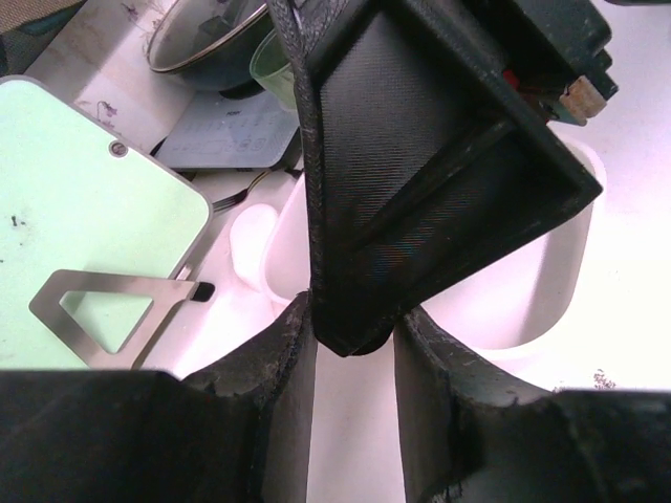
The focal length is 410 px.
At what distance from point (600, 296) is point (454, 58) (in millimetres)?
246

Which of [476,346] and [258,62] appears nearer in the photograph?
[476,346]

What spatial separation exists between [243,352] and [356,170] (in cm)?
4.9

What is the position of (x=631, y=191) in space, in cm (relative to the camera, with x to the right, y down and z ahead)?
(20.7, -4.4, 28.5)

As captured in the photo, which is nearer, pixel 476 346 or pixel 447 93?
pixel 447 93

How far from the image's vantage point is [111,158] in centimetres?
42.1

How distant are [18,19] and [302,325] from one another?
0.556 metres

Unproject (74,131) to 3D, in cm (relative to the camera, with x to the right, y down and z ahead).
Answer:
(-26.4, -12.3, 41.0)

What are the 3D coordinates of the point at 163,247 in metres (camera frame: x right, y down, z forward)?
(-0.185, -0.006, 0.437)

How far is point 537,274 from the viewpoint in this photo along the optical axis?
29.3 centimetres

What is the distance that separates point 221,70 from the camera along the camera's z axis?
0.482 m

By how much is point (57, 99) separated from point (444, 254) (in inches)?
18.01

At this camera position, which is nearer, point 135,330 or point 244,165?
point 135,330

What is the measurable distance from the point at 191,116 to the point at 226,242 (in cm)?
24.3

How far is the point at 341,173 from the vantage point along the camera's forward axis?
0.096 meters

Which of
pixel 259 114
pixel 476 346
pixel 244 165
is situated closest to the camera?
pixel 476 346

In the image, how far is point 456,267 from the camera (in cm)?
9.8

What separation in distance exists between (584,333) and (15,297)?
1.595ft

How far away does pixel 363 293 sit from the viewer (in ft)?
0.356

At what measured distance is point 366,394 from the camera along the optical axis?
1.032 ft

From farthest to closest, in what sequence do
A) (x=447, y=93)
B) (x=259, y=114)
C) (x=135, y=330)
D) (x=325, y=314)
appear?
(x=259, y=114) > (x=135, y=330) > (x=325, y=314) > (x=447, y=93)

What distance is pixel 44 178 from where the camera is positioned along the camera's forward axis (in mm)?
402

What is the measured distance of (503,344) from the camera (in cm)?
28.1
